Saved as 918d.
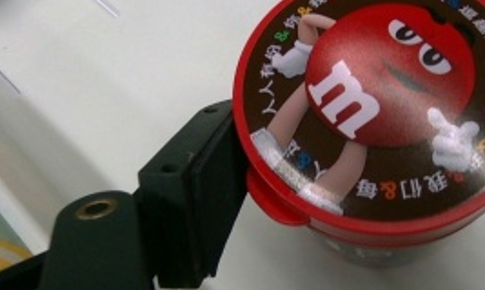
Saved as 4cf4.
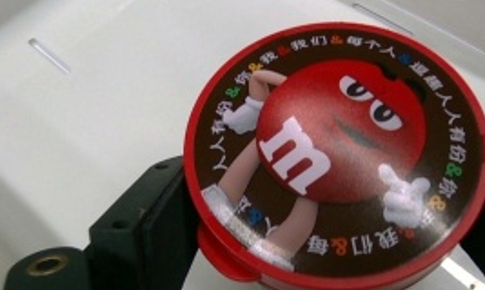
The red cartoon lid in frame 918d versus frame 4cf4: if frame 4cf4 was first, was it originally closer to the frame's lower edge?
yes
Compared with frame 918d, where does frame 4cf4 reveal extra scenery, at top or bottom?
top
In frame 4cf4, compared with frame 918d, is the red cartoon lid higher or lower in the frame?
lower
